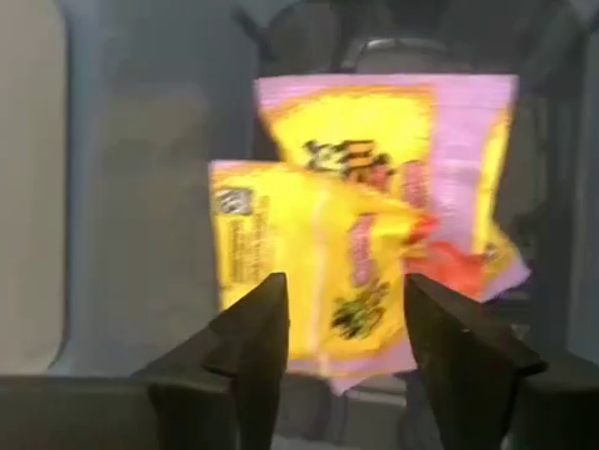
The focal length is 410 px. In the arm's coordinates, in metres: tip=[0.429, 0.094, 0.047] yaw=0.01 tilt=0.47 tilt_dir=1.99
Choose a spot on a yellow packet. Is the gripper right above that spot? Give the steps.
Yellow packet: pixel (322, 280)
Where the gripper would land: (357, 293)
Gap right in the image ≈ -0.011 m
Gap up in the image ≈ 0.004 m
Image right, in the arm's axes = (cos(yaw), sin(yaw)) = (cos(0.01), sin(0.01)) = (1.000, 0.010)
Image up, in the arm's axes = (-sin(yaw), cos(yaw)) = (-0.010, 1.000)
Move = gap right × image right + gap up × image up = -0.011 × (1.000, 0.010) + 0.004 × (-0.010, 1.000) = (-0.011, 0.004) m
Goal = tip + move = (0.429, 0.094) + (-0.011, 0.004) = (0.418, 0.098) m
Distance to move = √((-0.011)² + 0.004²) = 0.012 m
Lined up (within 0.02 m)? 0.012 < 0.02, so yes
